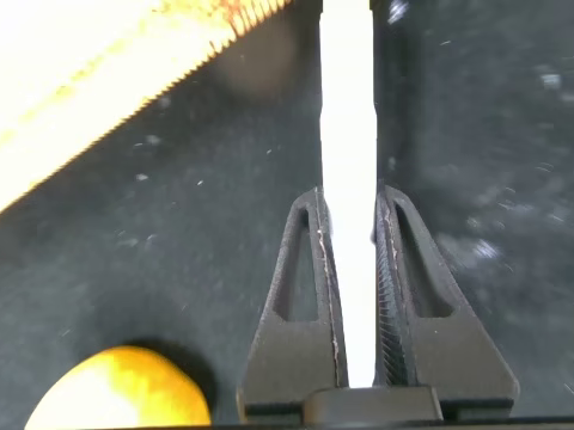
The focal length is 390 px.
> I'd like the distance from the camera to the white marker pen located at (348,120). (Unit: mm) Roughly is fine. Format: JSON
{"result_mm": 112}
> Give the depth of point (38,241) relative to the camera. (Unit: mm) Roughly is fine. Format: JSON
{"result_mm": 184}
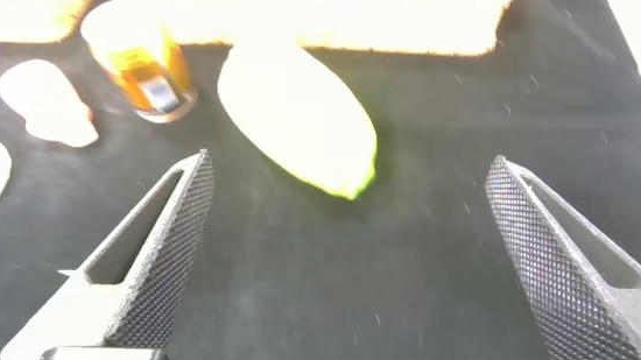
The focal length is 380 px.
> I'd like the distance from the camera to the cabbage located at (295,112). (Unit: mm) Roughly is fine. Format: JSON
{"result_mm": 302}
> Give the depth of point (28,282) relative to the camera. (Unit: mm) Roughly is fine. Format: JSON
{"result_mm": 303}
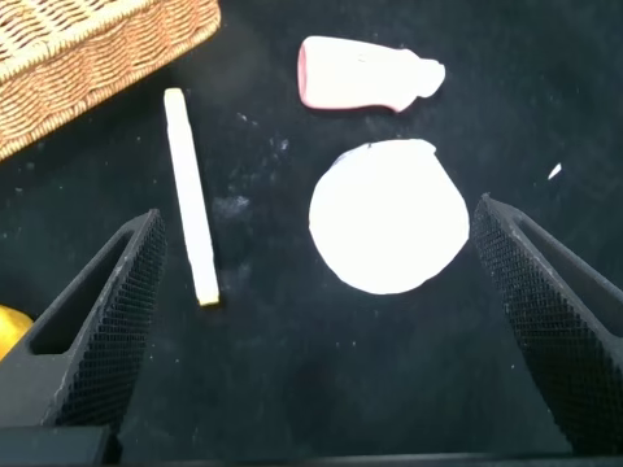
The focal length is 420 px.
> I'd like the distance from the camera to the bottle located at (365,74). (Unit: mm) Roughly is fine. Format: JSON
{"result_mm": 314}
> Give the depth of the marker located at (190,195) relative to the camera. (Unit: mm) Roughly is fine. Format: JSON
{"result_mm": 270}
